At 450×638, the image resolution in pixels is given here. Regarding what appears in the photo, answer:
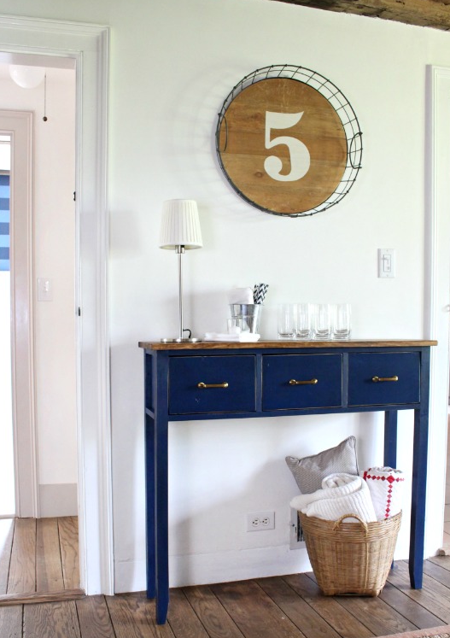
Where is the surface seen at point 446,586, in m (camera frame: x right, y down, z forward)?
(0.81, 0.98, 2.31)

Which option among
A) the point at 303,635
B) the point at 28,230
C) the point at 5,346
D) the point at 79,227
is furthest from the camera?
the point at 5,346

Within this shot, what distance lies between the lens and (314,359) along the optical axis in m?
2.17

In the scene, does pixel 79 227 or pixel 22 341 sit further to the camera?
pixel 22 341

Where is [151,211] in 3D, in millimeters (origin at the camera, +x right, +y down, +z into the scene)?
(-264, -386, 2322)

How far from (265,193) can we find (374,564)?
1383 mm

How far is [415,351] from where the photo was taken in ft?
7.56

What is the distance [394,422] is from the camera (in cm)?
249

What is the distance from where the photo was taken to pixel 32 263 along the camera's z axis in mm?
3185

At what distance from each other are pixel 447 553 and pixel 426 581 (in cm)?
32

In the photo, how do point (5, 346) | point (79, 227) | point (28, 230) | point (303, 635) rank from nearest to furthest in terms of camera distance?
point (303, 635), point (79, 227), point (28, 230), point (5, 346)

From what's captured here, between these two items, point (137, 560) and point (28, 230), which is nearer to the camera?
point (137, 560)

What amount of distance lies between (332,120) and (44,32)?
1.09m

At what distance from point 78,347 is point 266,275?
2.46 feet

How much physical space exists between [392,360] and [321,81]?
111cm

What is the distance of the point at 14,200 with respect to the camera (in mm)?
3186

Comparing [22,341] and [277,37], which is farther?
[22,341]

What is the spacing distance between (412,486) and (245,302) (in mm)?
964

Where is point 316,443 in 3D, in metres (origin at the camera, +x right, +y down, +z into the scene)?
(0.36, 0.49, 2.51)

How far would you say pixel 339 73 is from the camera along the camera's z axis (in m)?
2.53

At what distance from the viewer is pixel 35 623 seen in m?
2.03

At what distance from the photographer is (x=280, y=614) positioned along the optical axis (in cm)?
208

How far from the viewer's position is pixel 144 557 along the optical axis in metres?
2.30
